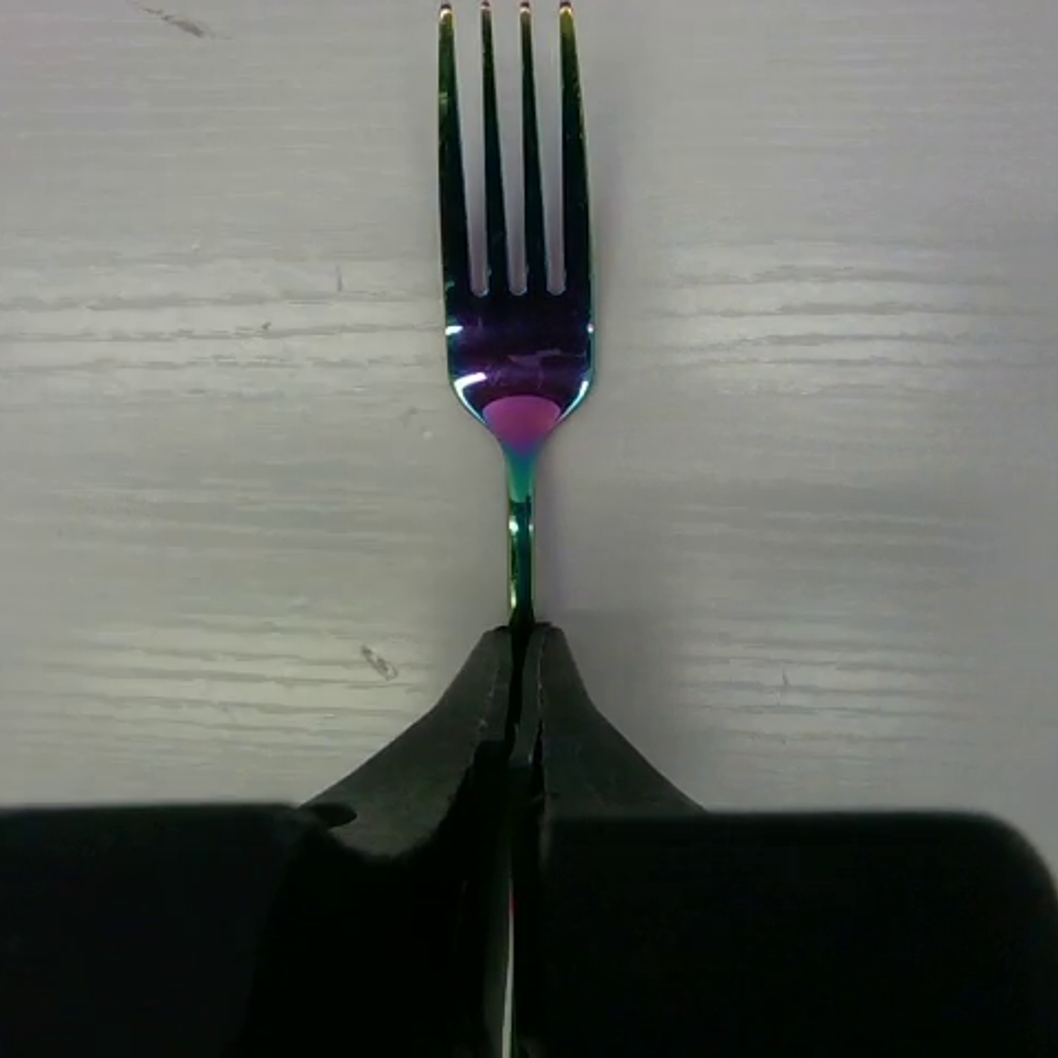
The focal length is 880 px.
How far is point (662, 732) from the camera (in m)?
0.157
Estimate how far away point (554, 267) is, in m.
0.136
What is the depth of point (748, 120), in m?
0.137
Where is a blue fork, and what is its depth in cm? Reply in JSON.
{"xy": [516, 347], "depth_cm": 13.6}
